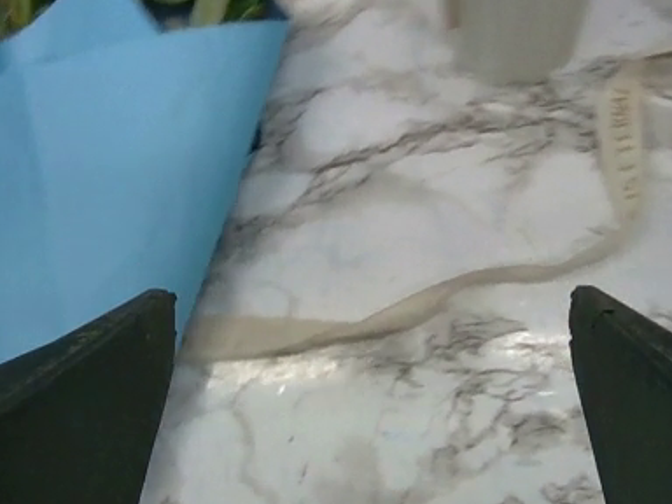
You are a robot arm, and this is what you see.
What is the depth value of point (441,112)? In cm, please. approximately 39.4 centimetres
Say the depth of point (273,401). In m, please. approximately 0.368 metres
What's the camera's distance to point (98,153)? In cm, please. approximately 33.9 centimetres
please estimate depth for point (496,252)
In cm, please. approximately 36.7 centimetres
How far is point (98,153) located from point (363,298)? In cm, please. approximately 15.2 centimetres
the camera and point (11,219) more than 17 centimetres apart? yes
